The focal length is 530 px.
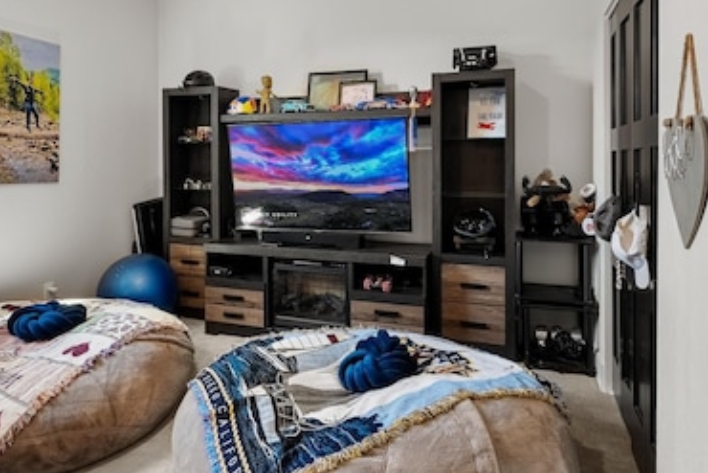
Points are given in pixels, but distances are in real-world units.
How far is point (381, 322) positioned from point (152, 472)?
1698 mm

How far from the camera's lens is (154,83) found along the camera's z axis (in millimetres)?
4455

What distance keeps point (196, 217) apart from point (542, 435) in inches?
123

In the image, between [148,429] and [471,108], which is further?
[471,108]

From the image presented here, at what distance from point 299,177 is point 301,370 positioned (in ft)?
5.46

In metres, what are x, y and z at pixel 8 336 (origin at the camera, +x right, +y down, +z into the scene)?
(-1.74, 0.49, 2.68)

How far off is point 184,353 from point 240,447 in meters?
1.09

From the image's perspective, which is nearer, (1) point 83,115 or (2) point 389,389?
(2) point 389,389

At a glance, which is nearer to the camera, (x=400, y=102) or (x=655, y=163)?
(x=655, y=163)

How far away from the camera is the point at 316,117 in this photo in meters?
3.58

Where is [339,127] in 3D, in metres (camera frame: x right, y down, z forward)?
(-0.10, -0.76, 3.57)

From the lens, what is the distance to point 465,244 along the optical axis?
3.47 m

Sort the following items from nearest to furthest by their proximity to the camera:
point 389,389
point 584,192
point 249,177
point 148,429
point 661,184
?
1. point 661,184
2. point 389,389
3. point 148,429
4. point 584,192
5. point 249,177

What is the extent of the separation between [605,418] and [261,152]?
8.71ft

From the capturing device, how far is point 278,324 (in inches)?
150

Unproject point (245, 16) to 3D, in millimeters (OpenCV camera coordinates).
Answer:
(-888, -1808, 4129)

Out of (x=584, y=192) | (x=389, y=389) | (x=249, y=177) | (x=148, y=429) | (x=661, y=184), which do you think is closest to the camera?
(x=661, y=184)

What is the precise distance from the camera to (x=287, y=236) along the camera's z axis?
3.90 m

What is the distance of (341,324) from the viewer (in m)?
3.70

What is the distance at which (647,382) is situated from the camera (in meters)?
2.08

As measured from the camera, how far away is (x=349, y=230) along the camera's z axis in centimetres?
371

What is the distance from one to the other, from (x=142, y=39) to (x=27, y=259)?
6.63ft

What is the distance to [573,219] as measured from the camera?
3331 mm
